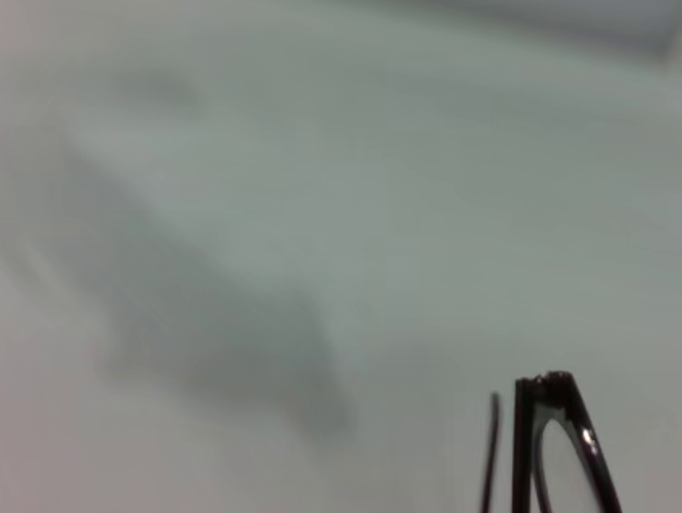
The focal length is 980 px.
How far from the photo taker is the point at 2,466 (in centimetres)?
29.3

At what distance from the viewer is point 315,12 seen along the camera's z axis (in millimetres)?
556

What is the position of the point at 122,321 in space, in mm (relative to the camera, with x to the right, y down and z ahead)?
(-75, 22, 345)

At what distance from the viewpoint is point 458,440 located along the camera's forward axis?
13.90 inches

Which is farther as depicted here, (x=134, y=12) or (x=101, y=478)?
(x=134, y=12)

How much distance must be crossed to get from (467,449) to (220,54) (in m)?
0.240

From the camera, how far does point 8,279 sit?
34.3 cm

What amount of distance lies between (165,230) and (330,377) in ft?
0.290

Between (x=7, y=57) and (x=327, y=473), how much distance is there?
23.4 centimetres

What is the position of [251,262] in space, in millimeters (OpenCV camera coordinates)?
(-35, 2, 386)

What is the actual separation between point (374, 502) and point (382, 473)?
0.039ft

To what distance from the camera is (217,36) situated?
0.497m

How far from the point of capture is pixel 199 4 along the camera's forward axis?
51.5cm

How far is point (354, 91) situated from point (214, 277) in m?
0.169

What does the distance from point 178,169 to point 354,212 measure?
78mm

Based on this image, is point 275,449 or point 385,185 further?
point 385,185

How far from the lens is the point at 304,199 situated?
425 millimetres

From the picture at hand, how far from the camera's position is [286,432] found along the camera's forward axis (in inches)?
13.07

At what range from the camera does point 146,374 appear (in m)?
0.331

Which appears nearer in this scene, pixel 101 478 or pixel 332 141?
pixel 101 478

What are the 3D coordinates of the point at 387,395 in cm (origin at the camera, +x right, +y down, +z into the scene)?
(1.7, 5.0, 35.8)
